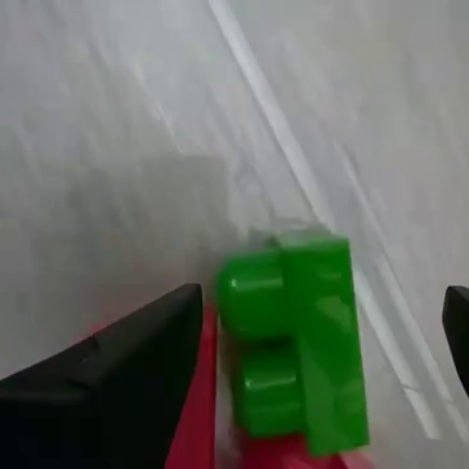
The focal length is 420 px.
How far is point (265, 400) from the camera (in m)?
0.120
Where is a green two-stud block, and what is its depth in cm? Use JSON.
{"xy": [284, 284], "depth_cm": 11.8}
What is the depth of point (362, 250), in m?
0.155
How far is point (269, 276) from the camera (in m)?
0.119
